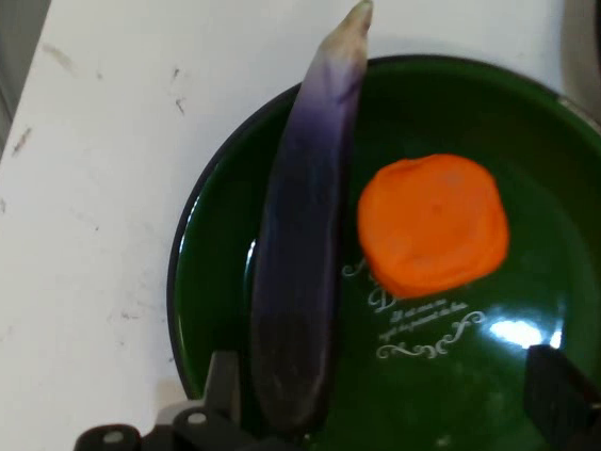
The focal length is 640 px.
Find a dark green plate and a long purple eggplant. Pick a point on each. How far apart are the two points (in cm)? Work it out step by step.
Dark green plate: at (213, 250), depth: about 32.7 cm
Long purple eggplant: at (304, 257), depth: about 28.1 cm
Difference in the image plane: about 4.3 cm
Depth difference = 32.7 - 28.1 = 4.6 cm
Distance = sqrt(difference in the image plane^2 + depth difference^2) = sqrt(4.3^2 + 4.6^2) = 6.3 cm
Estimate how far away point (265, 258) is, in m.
0.288
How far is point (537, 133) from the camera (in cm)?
30.0
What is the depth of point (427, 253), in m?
0.270
